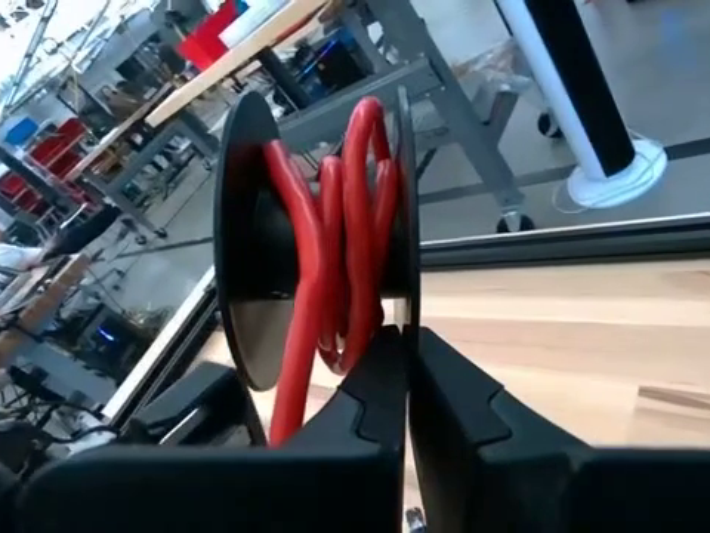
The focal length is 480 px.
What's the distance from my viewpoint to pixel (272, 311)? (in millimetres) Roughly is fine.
121 mm.
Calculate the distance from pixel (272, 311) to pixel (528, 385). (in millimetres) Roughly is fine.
261 mm.
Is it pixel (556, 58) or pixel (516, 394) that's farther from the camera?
Pixel (556, 58).
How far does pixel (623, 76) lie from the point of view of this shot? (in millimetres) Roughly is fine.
1895 mm.
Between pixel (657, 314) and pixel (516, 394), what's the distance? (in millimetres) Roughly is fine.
105 mm.
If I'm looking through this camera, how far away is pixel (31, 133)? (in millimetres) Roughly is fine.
4188 mm.
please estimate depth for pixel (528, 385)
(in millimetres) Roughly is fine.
329 mm.
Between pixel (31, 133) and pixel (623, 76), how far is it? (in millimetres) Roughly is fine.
4562 mm.
